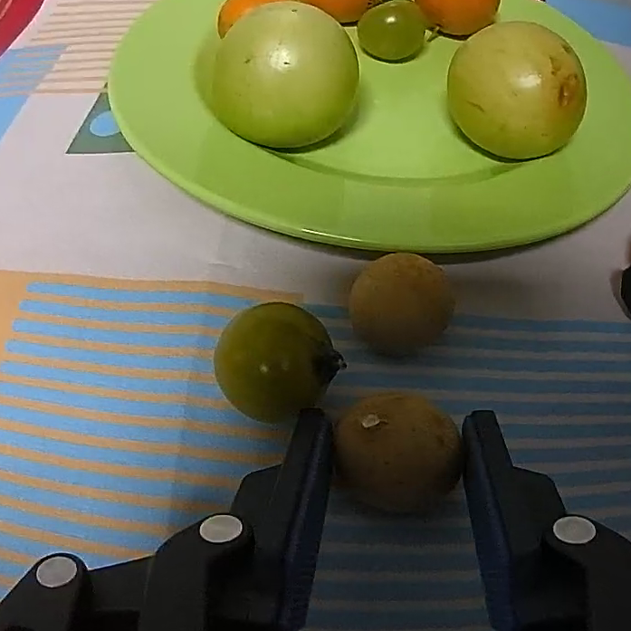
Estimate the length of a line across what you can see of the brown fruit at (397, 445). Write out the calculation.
Actual span ≈ 2.6 cm
Edge pixels: (397, 391), (397, 514)
Apparent span = 514 - 391 = 123 px
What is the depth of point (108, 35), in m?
0.230
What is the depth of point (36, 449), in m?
0.116
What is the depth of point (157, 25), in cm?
20.3
